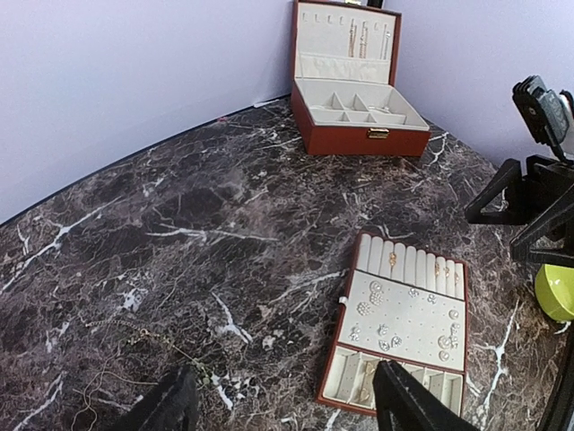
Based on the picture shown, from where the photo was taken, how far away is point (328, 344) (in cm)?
30.0

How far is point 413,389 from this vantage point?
70 mm

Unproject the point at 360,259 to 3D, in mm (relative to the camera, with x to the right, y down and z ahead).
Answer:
(95, 50, 350)

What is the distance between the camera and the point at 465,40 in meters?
0.542

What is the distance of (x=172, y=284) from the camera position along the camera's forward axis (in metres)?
0.331

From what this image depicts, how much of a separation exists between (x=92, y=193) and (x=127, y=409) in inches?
12.48

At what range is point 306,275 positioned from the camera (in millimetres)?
355

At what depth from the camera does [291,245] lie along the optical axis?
0.381 meters

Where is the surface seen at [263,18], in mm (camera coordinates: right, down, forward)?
(-31, -375, 501)

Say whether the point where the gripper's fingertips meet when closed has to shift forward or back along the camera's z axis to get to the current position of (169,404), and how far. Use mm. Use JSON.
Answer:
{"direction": "back", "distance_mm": 25}

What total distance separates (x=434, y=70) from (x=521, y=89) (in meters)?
0.571

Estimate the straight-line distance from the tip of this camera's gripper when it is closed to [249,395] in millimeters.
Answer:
206

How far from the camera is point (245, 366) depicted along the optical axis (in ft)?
0.914

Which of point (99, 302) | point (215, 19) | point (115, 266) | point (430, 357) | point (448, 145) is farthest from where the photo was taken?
point (448, 145)

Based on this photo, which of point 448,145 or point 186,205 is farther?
point 448,145

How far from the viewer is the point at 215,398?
254 mm

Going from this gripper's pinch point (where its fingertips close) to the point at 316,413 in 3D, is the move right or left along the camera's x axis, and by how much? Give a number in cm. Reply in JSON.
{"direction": "right", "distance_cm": 3.2}

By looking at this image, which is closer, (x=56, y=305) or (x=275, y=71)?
(x=56, y=305)

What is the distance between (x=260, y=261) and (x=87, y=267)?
0.220 metres

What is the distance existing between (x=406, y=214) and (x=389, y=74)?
0.361m

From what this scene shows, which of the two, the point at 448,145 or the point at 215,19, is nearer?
the point at 215,19

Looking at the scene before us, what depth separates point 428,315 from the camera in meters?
0.302

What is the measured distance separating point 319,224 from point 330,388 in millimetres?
216

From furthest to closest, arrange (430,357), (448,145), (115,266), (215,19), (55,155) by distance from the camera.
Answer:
(448,145)
(215,19)
(55,155)
(115,266)
(430,357)

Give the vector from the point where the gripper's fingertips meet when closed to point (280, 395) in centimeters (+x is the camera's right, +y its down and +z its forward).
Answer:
(-0.2, 11.7, 16.9)

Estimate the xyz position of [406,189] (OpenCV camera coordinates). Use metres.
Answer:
(0.207, -0.043, 0.473)

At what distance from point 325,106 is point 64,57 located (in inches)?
19.56
